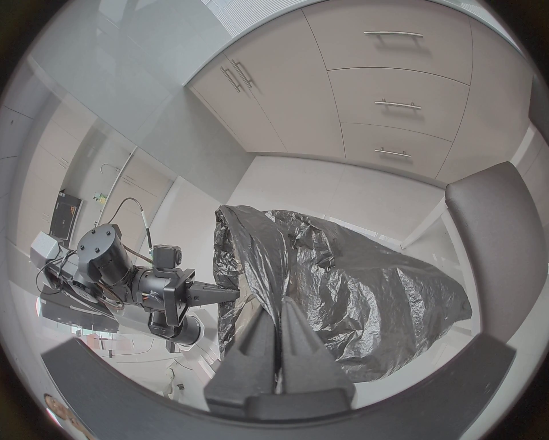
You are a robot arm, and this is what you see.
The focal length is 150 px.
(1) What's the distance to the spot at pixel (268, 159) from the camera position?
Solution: approx. 115.0 cm
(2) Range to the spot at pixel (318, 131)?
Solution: approx. 62.9 cm
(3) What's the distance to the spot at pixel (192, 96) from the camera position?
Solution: approx. 67.8 cm
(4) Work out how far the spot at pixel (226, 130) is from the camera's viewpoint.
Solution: approx. 95.3 cm
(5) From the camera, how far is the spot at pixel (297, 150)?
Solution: approx. 84.9 cm
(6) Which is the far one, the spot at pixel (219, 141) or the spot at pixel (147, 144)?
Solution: the spot at pixel (219, 141)
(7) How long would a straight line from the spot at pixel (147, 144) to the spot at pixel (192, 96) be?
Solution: approx. 40.0 cm
